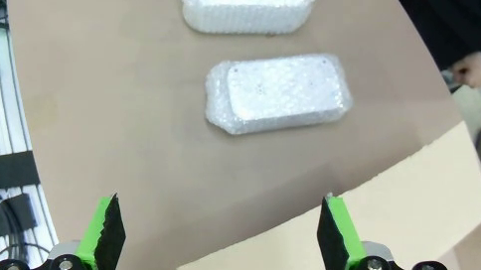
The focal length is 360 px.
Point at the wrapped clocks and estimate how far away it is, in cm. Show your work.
Position in the image: (248, 3)
Opposite edges: (181, 2), (313, 4)
Span in the image = sqrt((313 - 181)**2 + (4 - 2)**2) = 132 px
Real span ~ 16.6 cm
Distance from the camera = focal length * real span / span in the image = 360 * 16.6 / 132 = 45.3 cm
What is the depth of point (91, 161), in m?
0.43
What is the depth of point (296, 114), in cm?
40.2
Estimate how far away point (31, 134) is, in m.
0.44
